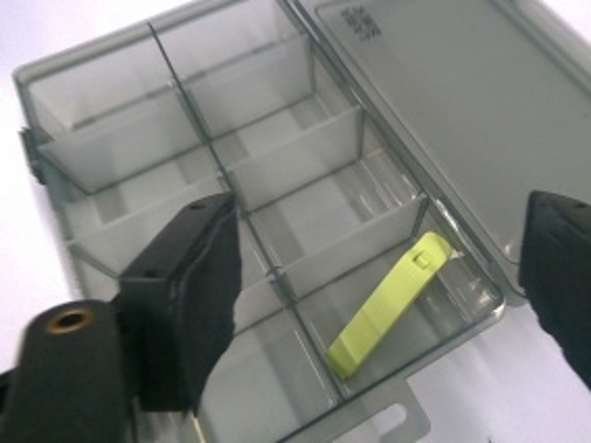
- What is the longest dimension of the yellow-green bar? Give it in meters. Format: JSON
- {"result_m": 0.064}
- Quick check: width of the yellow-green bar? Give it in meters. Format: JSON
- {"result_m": 0.013}
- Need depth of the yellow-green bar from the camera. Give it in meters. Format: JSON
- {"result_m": 0.171}
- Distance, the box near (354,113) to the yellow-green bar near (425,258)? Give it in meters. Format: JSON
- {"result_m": 0.068}
